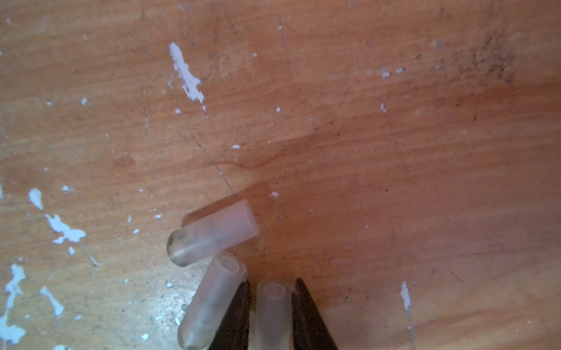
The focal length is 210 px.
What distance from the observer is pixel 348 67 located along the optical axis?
0.10 m

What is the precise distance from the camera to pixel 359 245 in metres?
0.10

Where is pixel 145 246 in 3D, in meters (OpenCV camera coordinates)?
(-0.065, 0.032, 0.096)

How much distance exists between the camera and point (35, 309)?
96 mm

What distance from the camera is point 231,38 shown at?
3.70 inches

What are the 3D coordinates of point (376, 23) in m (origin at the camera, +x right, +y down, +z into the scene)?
(0.043, -0.064, 0.095)

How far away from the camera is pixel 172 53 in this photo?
9.4 centimetres

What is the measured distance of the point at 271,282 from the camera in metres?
0.10

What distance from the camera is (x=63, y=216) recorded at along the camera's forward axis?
0.312 feet

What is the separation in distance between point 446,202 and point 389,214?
2.6 cm

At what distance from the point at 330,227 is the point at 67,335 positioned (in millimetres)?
136

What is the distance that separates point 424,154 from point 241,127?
8.4 cm

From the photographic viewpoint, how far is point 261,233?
97 mm

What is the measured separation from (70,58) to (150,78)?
39 mm

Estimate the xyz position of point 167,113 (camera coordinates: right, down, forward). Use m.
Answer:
(-0.053, -0.027, 0.094)

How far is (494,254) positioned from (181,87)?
16.0cm

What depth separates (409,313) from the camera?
99 millimetres

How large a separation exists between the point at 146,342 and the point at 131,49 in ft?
0.43
